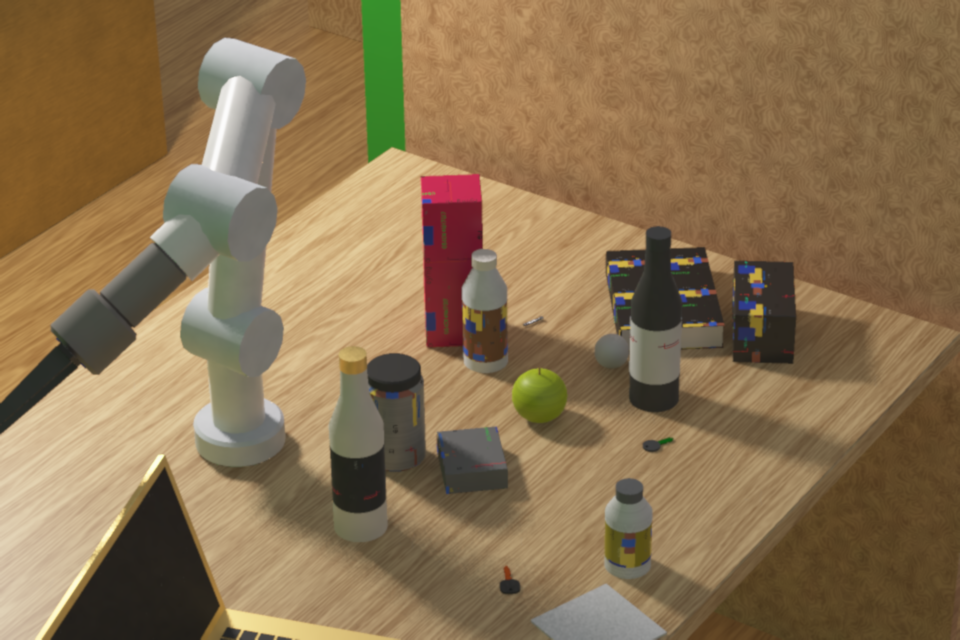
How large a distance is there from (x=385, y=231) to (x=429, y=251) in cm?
32.4

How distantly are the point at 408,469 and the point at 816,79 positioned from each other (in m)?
0.73

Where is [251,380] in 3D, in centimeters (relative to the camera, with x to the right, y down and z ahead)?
(-26.2, 6.9, 293.9)

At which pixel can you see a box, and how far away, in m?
(472, 460), 2.930 m

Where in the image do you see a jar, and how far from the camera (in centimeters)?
(399, 408), 290.8 centimeters

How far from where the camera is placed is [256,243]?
2.65 m

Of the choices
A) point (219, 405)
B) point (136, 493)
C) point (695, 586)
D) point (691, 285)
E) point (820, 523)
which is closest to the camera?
point (136, 493)

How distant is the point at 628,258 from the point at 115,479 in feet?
2.44

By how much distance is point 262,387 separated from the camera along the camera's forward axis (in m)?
2.97

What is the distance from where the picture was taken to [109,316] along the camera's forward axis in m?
2.61

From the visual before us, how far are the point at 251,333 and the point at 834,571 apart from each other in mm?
1067

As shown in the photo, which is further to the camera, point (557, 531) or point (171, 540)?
point (557, 531)

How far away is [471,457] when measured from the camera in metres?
2.94

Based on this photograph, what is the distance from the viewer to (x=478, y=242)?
3102 mm

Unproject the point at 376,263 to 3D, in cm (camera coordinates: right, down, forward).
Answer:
(-13.5, -7.4, 335.2)

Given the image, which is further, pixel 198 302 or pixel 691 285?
pixel 691 285

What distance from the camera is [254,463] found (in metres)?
2.97

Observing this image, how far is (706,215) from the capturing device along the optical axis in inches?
134.11

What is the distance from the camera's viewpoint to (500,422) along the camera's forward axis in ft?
9.98
